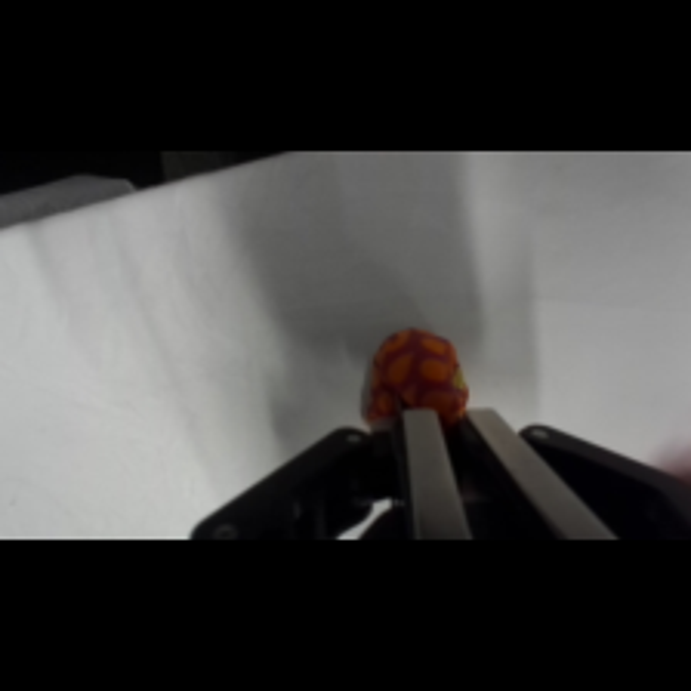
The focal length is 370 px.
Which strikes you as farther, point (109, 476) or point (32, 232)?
point (109, 476)

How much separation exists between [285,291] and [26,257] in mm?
118

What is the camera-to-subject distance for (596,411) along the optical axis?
0.610 ft

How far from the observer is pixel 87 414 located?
0.190 meters

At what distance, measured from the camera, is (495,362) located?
179mm

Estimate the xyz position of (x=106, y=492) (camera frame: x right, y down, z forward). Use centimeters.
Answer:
(-13.1, 7.8, 20.3)

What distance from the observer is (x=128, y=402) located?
0.617ft

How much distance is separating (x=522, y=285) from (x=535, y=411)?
6.4cm

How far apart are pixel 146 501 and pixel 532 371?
21.4 cm

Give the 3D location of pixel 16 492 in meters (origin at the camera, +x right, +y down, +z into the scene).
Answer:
(-0.180, 0.078, 0.204)

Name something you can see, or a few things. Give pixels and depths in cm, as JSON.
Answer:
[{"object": "red ball", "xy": [414, 371], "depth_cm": 13.9}]

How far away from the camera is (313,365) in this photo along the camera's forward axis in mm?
181

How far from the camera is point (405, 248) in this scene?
165mm

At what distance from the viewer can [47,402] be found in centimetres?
18.9

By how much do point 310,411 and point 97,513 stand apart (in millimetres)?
136

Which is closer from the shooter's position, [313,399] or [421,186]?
[421,186]

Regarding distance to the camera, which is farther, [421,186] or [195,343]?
[195,343]

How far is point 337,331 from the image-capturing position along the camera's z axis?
0.578 ft
